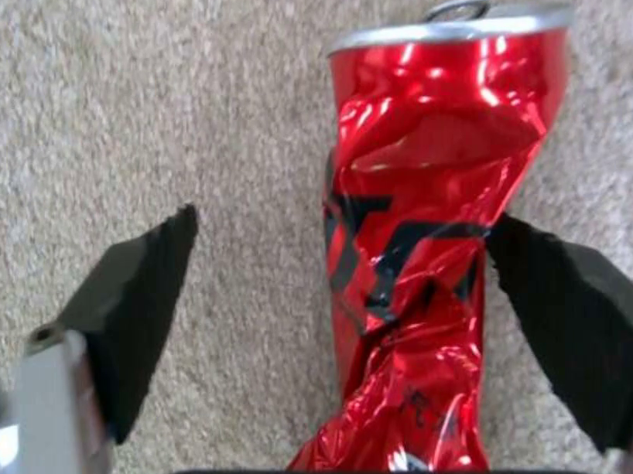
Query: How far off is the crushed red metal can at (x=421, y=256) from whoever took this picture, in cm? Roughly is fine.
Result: 8
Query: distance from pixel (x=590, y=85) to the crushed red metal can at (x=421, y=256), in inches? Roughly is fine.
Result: 3
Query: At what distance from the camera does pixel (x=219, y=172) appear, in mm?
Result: 129
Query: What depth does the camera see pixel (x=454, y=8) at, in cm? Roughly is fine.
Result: 11
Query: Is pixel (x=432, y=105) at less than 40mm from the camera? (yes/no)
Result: no
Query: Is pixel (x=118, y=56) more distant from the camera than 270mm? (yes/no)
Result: no
